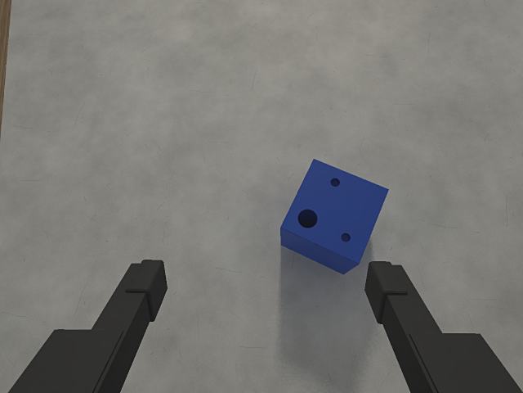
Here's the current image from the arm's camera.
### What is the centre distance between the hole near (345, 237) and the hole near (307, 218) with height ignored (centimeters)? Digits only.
3.0

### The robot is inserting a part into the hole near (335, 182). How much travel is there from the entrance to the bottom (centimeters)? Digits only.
0.6

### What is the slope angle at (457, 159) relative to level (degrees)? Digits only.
0

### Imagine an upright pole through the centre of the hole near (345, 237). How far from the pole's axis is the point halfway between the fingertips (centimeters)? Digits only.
6.3

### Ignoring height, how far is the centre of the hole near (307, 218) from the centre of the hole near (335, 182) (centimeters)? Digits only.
3.5

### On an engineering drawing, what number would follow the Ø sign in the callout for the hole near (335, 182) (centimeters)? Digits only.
0.7

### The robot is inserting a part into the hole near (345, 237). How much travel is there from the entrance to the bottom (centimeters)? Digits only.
0.5

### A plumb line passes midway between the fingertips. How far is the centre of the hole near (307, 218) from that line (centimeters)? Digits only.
5.7

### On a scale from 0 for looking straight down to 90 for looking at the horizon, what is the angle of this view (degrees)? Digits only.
20

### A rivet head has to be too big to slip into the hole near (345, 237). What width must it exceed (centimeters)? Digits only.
0.6

